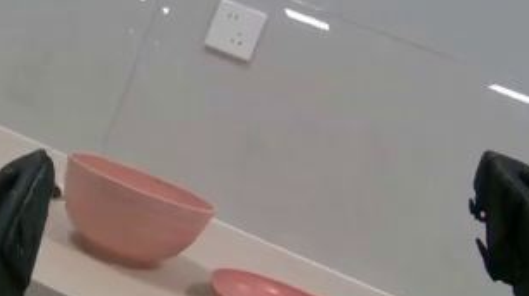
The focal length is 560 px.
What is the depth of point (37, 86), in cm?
106.8
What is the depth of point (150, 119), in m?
1.013
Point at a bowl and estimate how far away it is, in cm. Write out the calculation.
Pixel: (138, 217)
Endpoints: (65, 192), (191, 242)
Size in the image = sqrt((191 - 65)**2 + (242 - 192)**2) = 136 px
Actual size ~ 12.2 cm
Depth = focal length * actual size / size in the image = 560 * 12.2 / 136 = 50.2 cm
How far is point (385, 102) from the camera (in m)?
0.917
